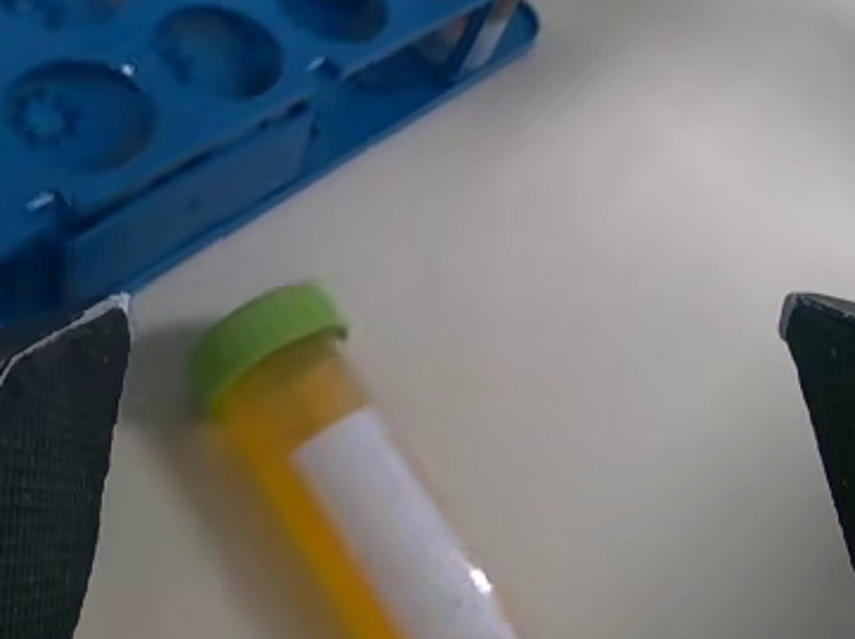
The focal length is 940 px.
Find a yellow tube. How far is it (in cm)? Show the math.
Pixel: (292, 415)
Endpoints: (334, 608), (455, 538)
Apparent size = √((455 − 334)² + (608 − 538)²) = 140 px
Actual size ≈ 2.5 cm
Depth = focal length × actual size / apparent size = 940 × 2.5 / 140 = 16.8 cm
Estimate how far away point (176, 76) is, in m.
0.193
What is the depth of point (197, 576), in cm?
17.6
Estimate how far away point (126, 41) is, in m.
0.188
